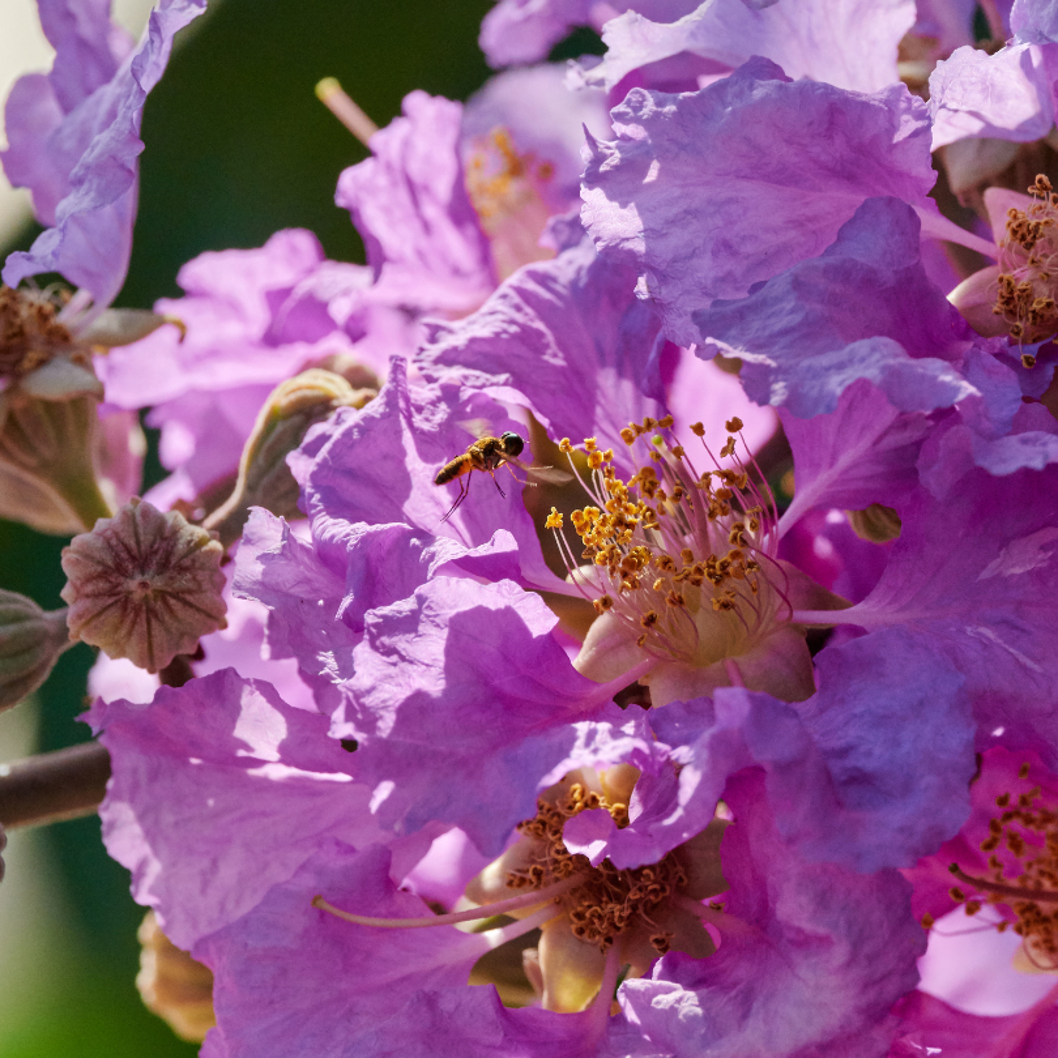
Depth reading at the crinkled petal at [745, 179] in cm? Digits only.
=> 17.0
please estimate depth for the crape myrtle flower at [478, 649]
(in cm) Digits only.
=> 16.1
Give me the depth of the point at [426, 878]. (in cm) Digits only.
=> 20.2
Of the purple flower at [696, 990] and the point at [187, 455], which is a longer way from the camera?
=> point at [187, 455]
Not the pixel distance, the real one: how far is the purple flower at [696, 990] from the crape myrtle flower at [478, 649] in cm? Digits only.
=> 3.1
